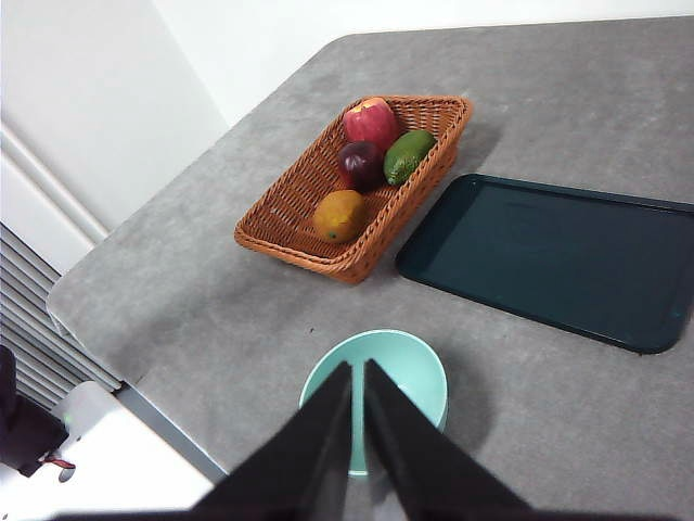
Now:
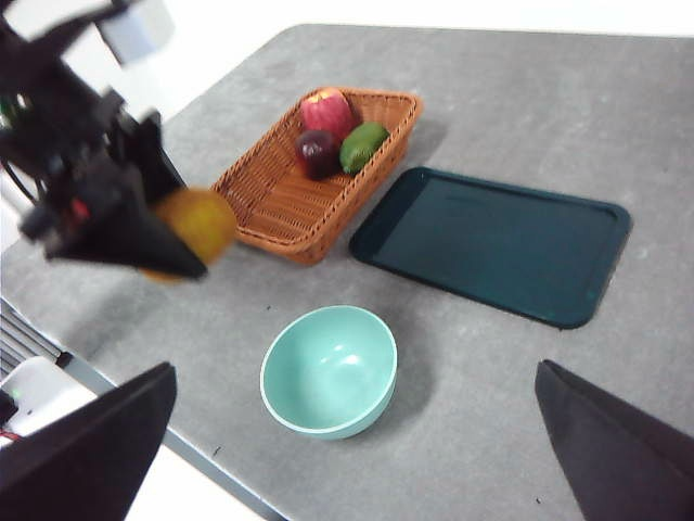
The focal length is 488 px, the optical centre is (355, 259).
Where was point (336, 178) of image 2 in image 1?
[382, 190]
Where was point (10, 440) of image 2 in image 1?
[61, 467]
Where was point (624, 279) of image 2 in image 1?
out of view
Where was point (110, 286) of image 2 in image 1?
[158, 309]
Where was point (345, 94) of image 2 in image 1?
[389, 103]
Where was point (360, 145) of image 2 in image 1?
[405, 155]
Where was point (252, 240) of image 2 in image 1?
[293, 260]
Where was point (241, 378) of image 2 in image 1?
[283, 406]
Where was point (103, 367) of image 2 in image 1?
[149, 393]
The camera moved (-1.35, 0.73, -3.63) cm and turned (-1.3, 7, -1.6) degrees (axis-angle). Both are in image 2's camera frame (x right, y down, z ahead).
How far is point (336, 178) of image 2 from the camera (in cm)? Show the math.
Match in image 1: (382, 190)
Lens distortion: small
With the camera's turn undone = (382, 190) rotated by (1.3, -7, 1.6) degrees = (324, 179)
Parallax in x = 324 - 336 = -12 px
Pixels from centre = 324 - 355 = -31 px
Depth = (focal length * move right - pixels from centre * move ahead) / parallax = (488 * (-1.35) - (-31) * (-3.63)) / (-12) = (-658.8 - 112.53) / (-12) = -771.33 / (-12) = 64.3 cm
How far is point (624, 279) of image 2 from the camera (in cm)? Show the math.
Match in image 1: out of view, so can't triangulate
Depth: about 46.1 cm
